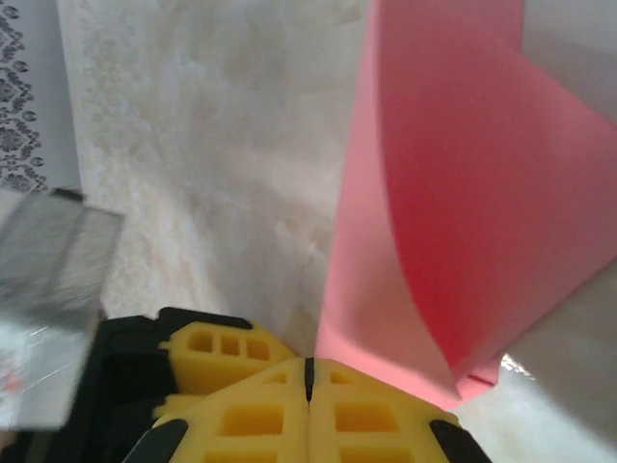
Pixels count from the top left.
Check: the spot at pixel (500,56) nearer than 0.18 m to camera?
Yes
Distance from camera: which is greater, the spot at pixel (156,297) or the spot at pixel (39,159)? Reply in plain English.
Of the spot at pixel (156,297) and the spot at pixel (39,159), the one with the larger depth is the spot at pixel (39,159).
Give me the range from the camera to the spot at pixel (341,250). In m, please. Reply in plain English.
The depth of the spot at pixel (341,250) is 0.120 m.
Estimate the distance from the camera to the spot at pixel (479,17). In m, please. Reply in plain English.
The depth of the spot at pixel (479,17) is 0.082 m.
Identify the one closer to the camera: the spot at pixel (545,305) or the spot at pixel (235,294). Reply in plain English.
Between the spot at pixel (545,305) and the spot at pixel (235,294), the one closer to the camera is the spot at pixel (545,305).
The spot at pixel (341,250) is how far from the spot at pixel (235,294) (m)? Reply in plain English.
The vector from the spot at pixel (235,294) to the spot at pixel (341,250) has a length of 0.100 m.
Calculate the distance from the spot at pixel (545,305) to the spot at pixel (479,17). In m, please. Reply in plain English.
The spot at pixel (545,305) and the spot at pixel (479,17) sit about 0.065 m from each other.
